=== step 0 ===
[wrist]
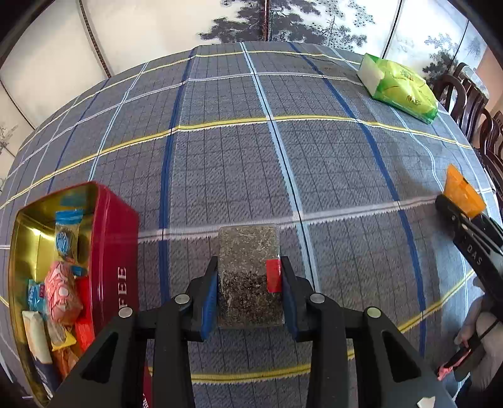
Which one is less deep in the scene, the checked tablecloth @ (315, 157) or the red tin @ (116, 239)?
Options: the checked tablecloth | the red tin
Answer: the red tin
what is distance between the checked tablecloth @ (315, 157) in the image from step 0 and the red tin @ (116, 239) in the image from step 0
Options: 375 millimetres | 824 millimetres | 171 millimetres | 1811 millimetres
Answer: 171 millimetres
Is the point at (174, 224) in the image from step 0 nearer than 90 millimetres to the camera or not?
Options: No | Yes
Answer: No
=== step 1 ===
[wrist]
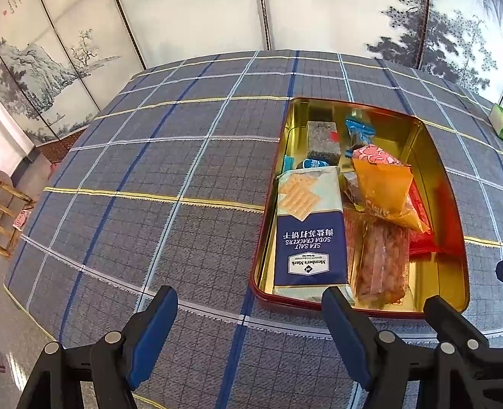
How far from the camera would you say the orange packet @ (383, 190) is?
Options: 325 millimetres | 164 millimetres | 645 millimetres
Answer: 164 millimetres
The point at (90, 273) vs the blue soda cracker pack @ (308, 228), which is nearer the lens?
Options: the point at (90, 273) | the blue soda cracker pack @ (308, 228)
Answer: the blue soda cracker pack @ (308, 228)
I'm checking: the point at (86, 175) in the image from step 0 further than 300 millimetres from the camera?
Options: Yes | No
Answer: No
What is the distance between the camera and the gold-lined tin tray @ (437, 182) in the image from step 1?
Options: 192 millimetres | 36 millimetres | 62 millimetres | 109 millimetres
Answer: 192 millimetres
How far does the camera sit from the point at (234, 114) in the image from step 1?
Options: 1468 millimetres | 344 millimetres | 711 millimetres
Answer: 344 millimetres
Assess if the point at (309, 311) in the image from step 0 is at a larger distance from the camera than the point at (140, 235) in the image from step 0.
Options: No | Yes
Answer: No
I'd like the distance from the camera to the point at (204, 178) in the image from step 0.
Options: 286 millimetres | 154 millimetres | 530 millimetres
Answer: 154 millimetres
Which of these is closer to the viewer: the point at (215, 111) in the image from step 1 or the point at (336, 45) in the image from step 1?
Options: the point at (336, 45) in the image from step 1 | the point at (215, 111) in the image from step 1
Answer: the point at (215, 111) in the image from step 1
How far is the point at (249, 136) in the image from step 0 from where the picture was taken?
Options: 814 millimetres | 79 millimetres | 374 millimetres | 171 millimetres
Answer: 171 millimetres
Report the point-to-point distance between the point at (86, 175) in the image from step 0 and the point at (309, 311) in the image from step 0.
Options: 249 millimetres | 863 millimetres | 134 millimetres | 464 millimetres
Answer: 249 millimetres
